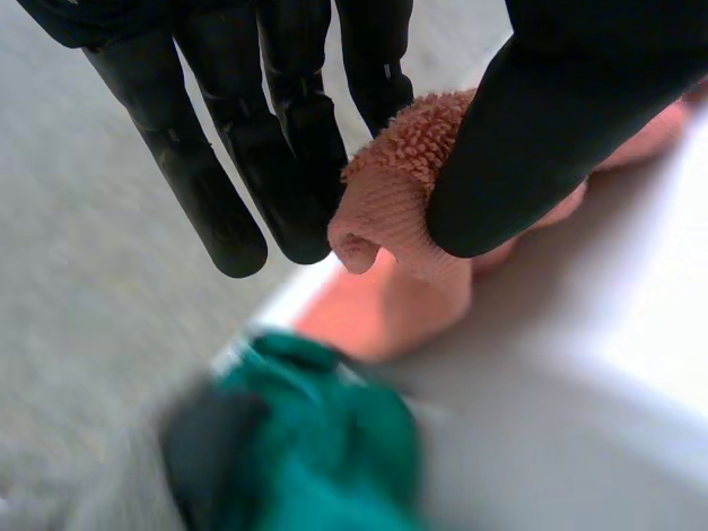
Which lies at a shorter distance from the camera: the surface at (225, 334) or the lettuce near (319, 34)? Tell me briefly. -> No lettuce in view, so I can't say.
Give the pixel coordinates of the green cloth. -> (313, 444)
